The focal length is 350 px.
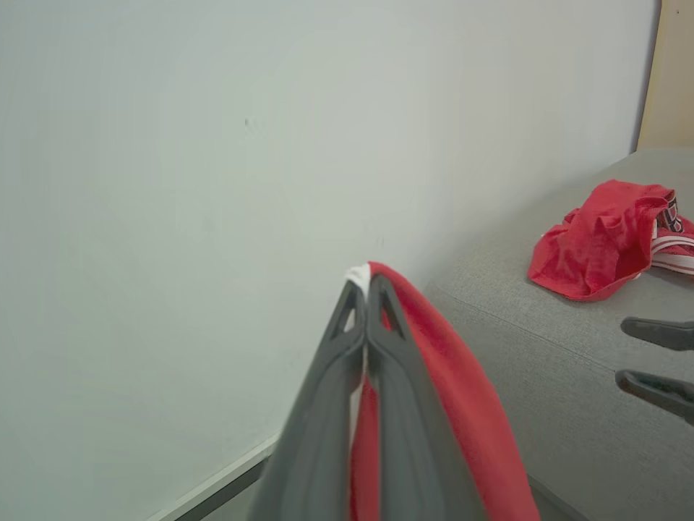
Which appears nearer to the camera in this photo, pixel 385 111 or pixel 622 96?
pixel 385 111

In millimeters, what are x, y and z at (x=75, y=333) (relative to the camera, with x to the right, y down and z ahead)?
(-320, 86, 408)

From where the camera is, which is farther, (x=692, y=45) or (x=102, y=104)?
(x=692, y=45)

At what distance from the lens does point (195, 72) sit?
0.413 meters

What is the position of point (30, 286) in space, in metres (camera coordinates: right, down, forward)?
(-0.339, 0.027, 0.372)

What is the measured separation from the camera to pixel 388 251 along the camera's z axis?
2.253 feet

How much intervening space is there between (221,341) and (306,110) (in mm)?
361

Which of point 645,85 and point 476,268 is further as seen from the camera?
point 645,85

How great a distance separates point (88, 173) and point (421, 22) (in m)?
0.539

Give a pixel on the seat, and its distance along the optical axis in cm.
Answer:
(592, 348), 38.1 cm

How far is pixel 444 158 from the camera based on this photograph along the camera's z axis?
70.4cm

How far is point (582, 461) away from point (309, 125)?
22.33 inches

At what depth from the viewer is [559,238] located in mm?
457

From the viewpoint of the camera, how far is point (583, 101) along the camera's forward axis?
0.992m

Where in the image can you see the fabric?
(454,391)

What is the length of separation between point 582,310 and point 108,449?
2.151 feet

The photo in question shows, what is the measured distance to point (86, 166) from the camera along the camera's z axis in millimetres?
376

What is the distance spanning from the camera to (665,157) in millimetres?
791

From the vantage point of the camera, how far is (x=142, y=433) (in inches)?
19.17
